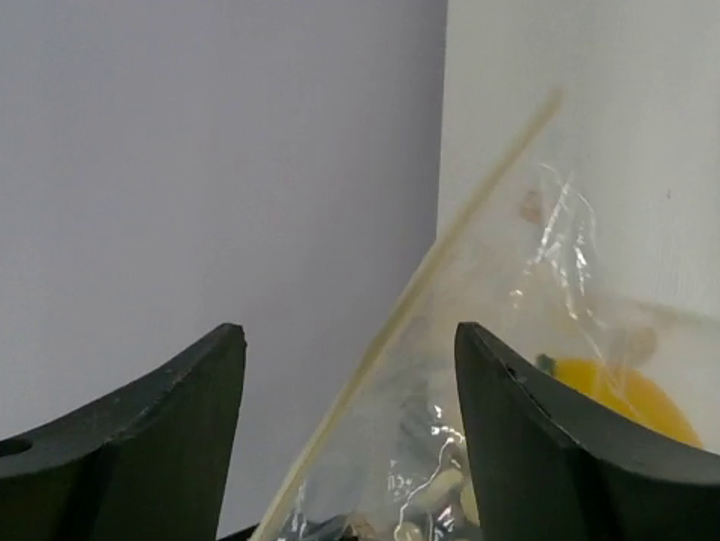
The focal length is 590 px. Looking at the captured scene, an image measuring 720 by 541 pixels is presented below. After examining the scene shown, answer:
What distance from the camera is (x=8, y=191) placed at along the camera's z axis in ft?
2.11

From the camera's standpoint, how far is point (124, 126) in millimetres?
670

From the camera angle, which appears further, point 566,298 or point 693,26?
point 566,298

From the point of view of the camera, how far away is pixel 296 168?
734 millimetres

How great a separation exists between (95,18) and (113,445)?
2.288 feet

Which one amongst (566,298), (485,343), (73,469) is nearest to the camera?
(73,469)

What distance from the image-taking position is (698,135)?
0.35 m

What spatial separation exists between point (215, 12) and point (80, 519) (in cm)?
71.4

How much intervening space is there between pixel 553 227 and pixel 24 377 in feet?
1.95

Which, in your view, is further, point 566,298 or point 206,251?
point 206,251

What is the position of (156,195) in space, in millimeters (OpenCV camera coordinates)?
(-239, -88, 690)

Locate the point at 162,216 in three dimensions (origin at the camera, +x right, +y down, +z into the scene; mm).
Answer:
(-233, -63, 696)

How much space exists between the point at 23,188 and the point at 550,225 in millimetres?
556

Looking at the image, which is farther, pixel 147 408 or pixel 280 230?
pixel 280 230

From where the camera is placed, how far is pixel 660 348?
1.254 ft

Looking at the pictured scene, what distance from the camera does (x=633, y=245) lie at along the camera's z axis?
0.40m

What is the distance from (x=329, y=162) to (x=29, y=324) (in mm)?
397

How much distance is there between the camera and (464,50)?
2.099 ft

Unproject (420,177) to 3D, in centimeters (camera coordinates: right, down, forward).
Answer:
(8.0, -12.4, 78.3)

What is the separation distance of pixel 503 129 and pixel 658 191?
8.19 inches

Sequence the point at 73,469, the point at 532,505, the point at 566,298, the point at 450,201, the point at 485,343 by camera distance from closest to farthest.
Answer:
the point at 73,469, the point at 532,505, the point at 485,343, the point at 566,298, the point at 450,201

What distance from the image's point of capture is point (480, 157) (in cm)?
60.5

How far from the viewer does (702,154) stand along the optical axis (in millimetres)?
348
